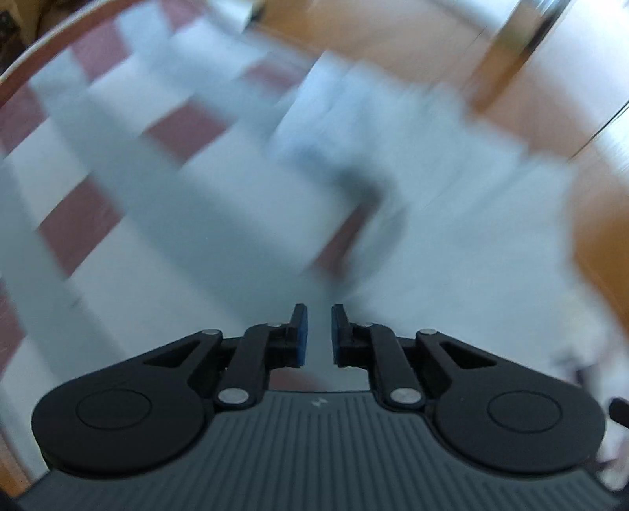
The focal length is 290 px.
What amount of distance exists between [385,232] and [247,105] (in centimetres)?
17.8

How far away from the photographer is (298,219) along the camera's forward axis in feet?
0.713

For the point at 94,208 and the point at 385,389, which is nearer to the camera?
the point at 385,389

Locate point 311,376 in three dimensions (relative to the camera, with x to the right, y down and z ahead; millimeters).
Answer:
(-3, 82, 171)

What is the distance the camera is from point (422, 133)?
0.962 feet

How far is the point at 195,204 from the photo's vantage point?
0.200 m

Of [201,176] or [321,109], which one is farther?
[321,109]

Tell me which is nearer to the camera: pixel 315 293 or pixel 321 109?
pixel 315 293

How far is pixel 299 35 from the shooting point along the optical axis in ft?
1.140

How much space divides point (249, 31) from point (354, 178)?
0.921 feet

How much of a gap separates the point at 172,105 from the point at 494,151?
38.6 cm

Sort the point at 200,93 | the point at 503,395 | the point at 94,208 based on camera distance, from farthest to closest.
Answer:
1. the point at 200,93
2. the point at 94,208
3. the point at 503,395

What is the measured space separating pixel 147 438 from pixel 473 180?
33.7cm

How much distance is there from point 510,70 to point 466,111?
1.764 ft

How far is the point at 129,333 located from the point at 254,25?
16.34 inches

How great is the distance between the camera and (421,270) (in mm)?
220

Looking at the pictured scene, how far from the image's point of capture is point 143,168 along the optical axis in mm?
200

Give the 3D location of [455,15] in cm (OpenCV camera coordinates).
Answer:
(52.5, -87.2, 73.4)

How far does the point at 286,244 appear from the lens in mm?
207

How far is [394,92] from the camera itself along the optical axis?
1.056 ft

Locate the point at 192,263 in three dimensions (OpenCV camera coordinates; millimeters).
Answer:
(-83, 11, 182)

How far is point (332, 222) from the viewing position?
22.4 cm

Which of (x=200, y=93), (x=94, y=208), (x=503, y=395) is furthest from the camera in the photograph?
(x=200, y=93)
